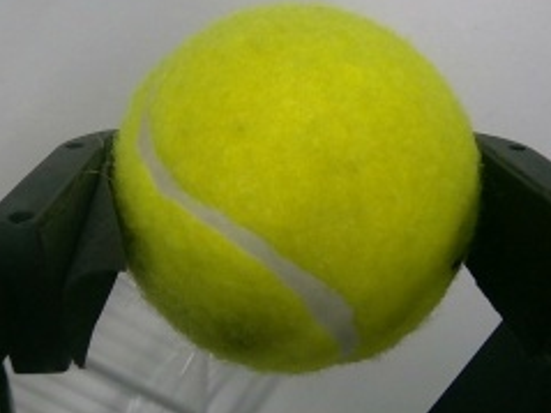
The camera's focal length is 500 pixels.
Prompt: How far apart, point to point, are the tennis ball at 296,183 and the point at 157,26? (in millimetres) Number only.
Response: 168

Prompt: Need the farther of the point at 545,134 and the point at 263,164 from the camera.
Response: point at 545,134

Prompt: How much is the distance from the point at 494,65 to the point at 545,134? (in millimetres) Number only.
Response: 42

Prompt: How much distance separates the camera from the tennis ball at 296,183? (in millimetres) Number only.
Response: 64

Prompt: How distant is the point at 263,164 from the point at 63,317? (in millimetres) Number only.
Response: 40

Prompt: Depth estimate for the point at 63,317, please. (in millimetres) Number only.
Response: 75

